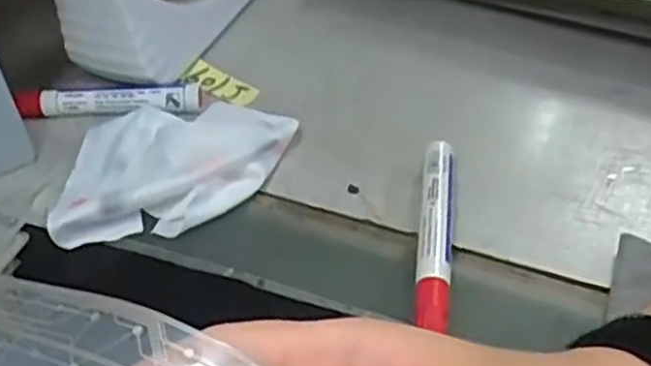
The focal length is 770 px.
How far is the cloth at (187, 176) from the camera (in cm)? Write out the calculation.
Opposite edges: (48, 232), (297, 121)
Real size ≈ 14.9 cm
Size in pixels = √((297 − 48)² + (232 − 121)²) = 273 px
Depth = focal length × real size / size in pixels = 770 × 14.9 / 273 = 42.0 cm
